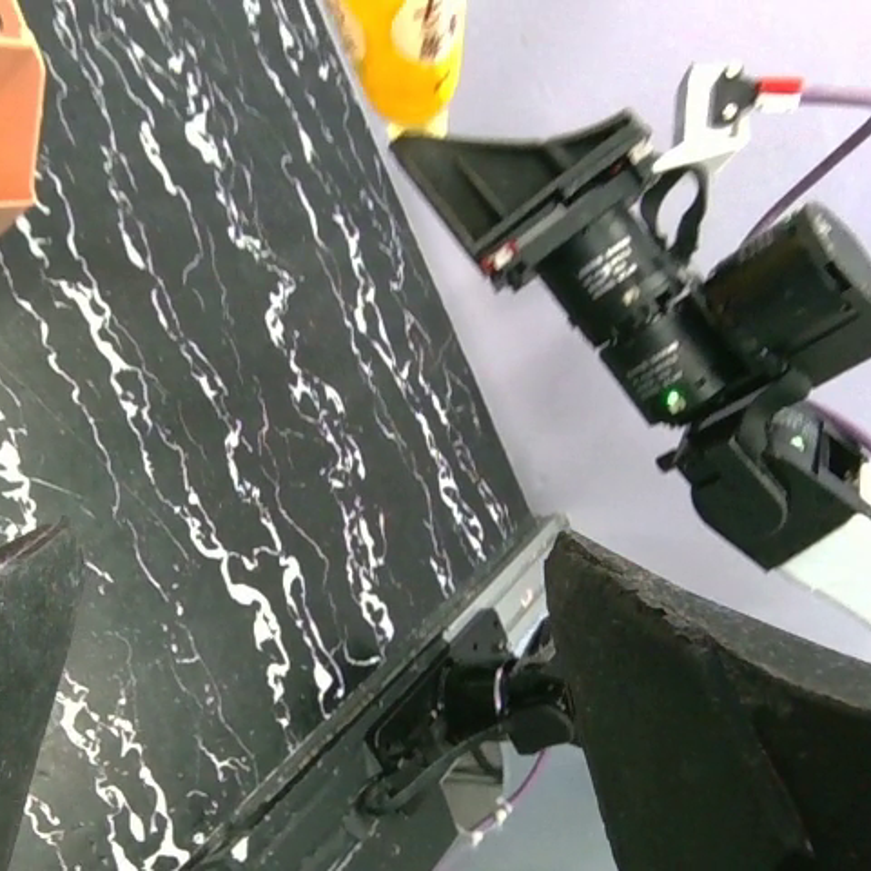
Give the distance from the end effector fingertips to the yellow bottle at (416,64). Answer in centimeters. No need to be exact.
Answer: approx. 28 centimeters
